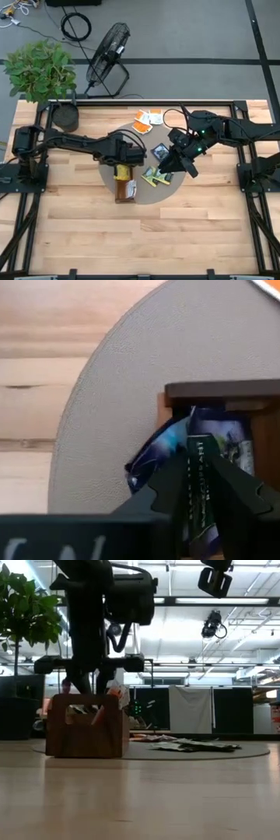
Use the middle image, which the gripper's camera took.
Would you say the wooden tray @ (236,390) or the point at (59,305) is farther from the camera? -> the point at (59,305)
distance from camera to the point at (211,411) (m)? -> 0.113 m
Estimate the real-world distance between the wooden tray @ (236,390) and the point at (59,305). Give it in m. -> 0.162 m
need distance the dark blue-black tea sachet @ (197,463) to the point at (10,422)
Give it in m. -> 0.145 m
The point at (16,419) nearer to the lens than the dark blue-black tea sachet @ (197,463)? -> no
